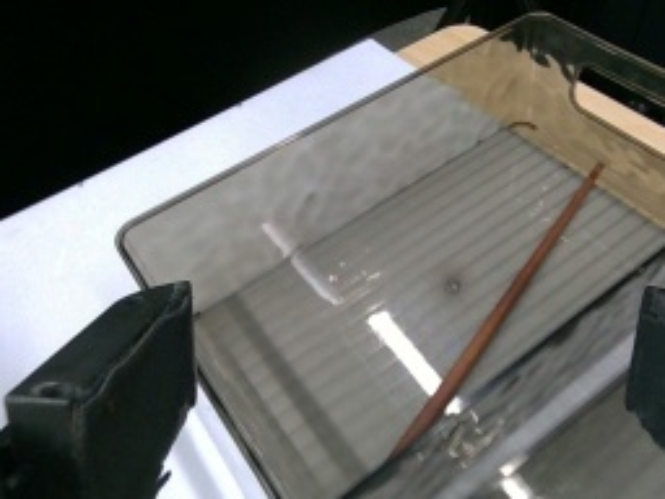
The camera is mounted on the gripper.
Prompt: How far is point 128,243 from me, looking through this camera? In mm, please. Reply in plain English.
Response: The camera is separated from point 128,243 by 249 mm.

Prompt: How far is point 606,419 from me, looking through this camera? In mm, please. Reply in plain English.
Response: The camera is separated from point 606,419 by 239 mm.

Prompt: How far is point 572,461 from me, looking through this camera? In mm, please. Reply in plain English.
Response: The camera is separated from point 572,461 by 231 mm.

